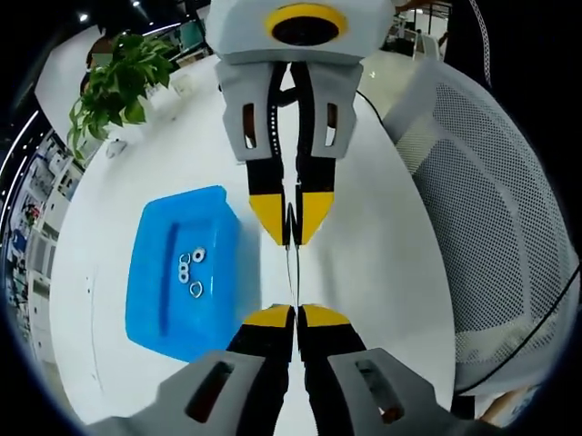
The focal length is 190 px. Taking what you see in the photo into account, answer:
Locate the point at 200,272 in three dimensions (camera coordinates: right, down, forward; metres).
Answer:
(-0.107, 0.061, 0.193)

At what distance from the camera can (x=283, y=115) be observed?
31.9 centimetres

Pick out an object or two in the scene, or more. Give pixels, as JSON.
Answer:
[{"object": "tweezers", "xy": [298, 266]}]

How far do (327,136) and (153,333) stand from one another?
0.849 ft

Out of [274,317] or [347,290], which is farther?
[347,290]

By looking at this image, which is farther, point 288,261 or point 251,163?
point 288,261

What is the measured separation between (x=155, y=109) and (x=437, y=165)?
2.980 ft

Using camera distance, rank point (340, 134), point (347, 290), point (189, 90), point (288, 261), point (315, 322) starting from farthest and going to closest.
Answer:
point (189, 90), point (288, 261), point (347, 290), point (340, 134), point (315, 322)

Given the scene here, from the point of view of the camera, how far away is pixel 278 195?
119 millimetres

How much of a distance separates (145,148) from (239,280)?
452mm

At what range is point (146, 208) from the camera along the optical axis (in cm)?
18.5

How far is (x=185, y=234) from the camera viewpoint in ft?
0.717

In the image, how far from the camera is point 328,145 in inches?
4.30

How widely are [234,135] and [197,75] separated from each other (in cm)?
94.2

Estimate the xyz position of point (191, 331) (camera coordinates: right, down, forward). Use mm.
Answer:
(-113, 124, 160)

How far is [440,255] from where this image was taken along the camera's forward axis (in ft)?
0.556

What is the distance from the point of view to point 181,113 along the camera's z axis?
0.418 metres

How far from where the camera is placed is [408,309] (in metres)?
0.151
